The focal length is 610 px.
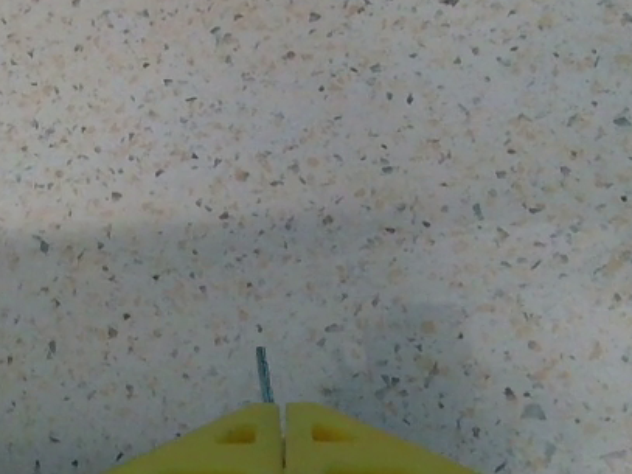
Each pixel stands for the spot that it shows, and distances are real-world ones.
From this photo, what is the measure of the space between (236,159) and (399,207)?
0.166 feet

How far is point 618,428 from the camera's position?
15.6 centimetres

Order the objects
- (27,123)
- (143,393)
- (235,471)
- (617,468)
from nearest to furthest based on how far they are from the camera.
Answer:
(235,471) → (617,468) → (143,393) → (27,123)

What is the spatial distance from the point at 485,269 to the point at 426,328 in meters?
0.02

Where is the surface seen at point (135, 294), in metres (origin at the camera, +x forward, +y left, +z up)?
(0.180, 0.054, -0.017)

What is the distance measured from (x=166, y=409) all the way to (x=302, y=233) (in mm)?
63

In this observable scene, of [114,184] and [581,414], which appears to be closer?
[581,414]

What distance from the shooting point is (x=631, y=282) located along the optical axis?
6.34 inches

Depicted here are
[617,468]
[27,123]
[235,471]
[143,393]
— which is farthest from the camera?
[27,123]

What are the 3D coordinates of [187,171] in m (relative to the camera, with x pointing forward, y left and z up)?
(0.184, 0.040, 0.020)

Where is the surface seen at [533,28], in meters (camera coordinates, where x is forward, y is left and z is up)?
(0.176, -0.062, 0.060)

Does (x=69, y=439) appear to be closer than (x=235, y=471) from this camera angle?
No

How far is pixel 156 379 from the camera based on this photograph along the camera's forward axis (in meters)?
0.17

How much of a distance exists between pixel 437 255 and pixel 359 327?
0.03 metres

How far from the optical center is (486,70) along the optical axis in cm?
17.6

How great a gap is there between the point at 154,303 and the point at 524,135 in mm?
116

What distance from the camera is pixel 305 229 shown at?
176mm

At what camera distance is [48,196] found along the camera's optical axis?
7.49 inches

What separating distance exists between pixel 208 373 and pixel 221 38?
4.09 inches

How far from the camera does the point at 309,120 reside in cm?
18.1

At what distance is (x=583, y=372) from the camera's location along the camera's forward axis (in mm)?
159

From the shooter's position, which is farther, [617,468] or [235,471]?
[617,468]

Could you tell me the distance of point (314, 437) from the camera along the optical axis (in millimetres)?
82
